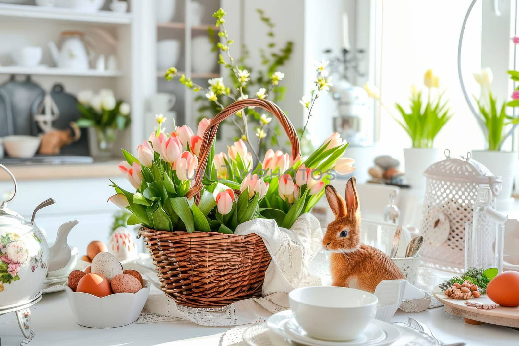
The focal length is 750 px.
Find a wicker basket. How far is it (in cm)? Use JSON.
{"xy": [214, 251], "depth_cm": 117.6}
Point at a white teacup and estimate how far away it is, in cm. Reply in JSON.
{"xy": [333, 312], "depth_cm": 95.2}
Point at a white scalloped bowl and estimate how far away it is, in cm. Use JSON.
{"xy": [107, 307], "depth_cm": 113.2}
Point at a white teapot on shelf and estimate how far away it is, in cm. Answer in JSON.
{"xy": [72, 51], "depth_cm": 300.8}
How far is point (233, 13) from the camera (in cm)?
330.4
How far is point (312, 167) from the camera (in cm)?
132.5
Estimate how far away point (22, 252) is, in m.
1.081
